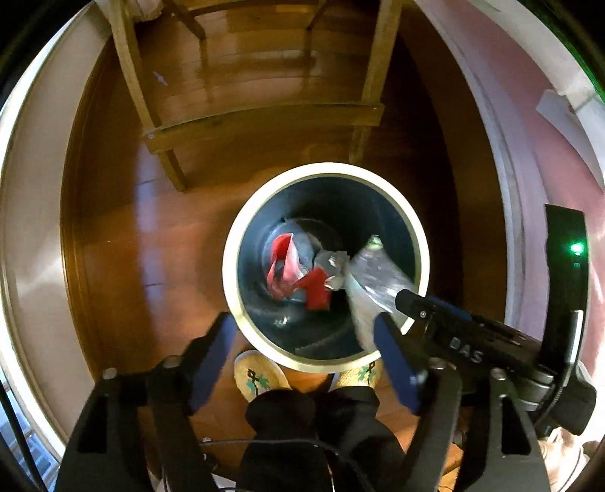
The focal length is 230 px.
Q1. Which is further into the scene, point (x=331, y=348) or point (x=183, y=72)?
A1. point (x=183, y=72)

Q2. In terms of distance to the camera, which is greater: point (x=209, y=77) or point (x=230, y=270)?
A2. point (x=209, y=77)

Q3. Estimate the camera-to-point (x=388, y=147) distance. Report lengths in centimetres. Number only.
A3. 48.4

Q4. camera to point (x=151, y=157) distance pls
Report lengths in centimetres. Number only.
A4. 41.8

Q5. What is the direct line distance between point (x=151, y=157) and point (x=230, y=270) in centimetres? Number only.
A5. 41.6

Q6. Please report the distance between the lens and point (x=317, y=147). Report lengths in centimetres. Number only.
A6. 46.2

